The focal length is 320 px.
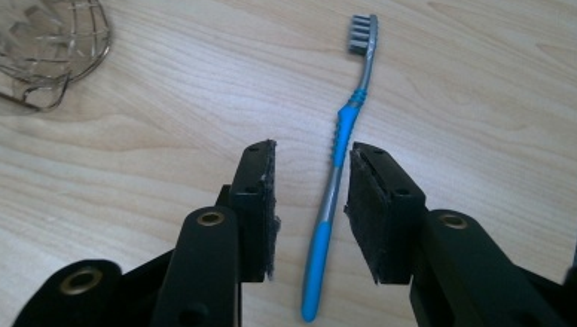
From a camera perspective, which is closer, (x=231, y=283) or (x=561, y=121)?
(x=231, y=283)

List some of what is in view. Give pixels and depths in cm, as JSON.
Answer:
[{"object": "handle", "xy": [336, 180], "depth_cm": 17.5}]

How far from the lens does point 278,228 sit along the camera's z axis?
17.5cm

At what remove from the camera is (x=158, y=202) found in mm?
180

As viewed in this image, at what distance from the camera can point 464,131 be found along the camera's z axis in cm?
19.5

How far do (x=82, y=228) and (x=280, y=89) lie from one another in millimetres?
137

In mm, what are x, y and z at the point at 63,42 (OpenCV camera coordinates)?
(-143, -77, 200)

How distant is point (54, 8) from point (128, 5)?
46 mm

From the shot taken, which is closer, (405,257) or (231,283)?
(231,283)

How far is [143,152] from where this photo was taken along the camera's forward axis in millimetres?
187

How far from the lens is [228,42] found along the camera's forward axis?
208mm

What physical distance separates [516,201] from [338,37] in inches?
5.71

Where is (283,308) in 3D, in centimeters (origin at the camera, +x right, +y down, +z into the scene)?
(-0.3, 7.5, 16.7)

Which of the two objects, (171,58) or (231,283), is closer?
(231,283)

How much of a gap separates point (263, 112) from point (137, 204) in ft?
0.293

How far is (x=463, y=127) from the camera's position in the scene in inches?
7.70

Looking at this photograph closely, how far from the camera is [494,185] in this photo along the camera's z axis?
186 mm

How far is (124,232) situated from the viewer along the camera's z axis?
17.5 cm
